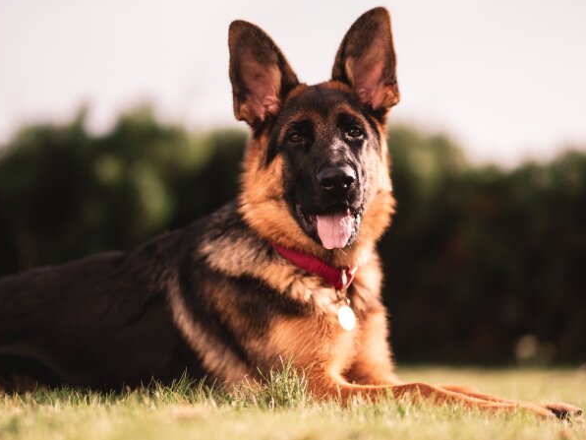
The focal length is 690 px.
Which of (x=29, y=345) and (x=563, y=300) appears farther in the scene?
(x=563, y=300)

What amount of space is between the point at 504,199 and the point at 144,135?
23.2 ft

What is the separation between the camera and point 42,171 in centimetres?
1340

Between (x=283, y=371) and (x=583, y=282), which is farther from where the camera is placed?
(x=583, y=282)

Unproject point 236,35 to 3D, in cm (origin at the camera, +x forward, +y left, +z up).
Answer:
(514, 42, 137)

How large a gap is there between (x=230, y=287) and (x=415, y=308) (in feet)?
30.5

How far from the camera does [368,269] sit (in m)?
5.27

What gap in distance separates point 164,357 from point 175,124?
31.1ft

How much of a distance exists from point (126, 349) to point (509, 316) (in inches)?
383

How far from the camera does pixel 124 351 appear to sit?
15.6 ft

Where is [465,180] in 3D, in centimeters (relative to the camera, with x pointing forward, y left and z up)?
(1360, -338, 77)

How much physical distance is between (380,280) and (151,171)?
8.50m

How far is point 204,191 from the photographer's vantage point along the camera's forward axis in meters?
13.7

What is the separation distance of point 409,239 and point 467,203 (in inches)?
51.9

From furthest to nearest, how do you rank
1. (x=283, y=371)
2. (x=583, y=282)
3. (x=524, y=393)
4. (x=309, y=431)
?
1. (x=583, y=282)
2. (x=524, y=393)
3. (x=283, y=371)
4. (x=309, y=431)

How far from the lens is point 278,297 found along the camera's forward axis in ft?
15.2

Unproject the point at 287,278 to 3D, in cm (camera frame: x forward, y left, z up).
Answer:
(476, 4, -40)

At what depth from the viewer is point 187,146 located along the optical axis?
13469mm

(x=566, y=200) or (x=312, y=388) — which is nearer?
(x=312, y=388)

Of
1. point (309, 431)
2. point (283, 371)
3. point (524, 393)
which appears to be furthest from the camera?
point (524, 393)

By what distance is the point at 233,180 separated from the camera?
13690mm

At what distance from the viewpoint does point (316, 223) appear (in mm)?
4830

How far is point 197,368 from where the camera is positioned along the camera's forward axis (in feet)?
15.4
